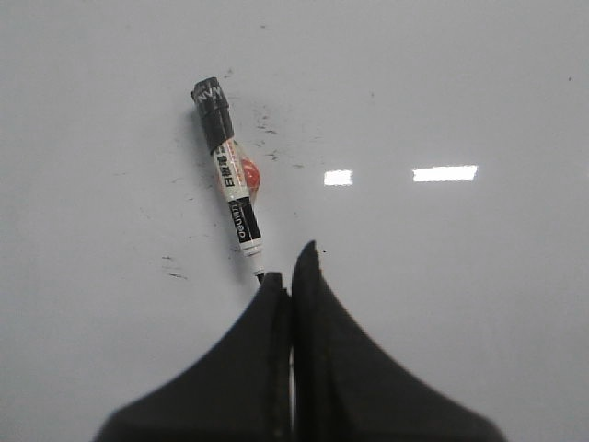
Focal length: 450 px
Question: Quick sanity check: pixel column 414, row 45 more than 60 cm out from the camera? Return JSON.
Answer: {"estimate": false}

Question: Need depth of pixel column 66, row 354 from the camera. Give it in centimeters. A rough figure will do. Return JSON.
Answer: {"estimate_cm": 31}

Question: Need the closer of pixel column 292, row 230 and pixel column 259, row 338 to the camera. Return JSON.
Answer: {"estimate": "pixel column 259, row 338"}

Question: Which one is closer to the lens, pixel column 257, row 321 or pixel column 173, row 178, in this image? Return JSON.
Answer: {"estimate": "pixel column 257, row 321"}

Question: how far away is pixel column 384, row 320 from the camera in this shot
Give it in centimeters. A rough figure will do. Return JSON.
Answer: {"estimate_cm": 31}

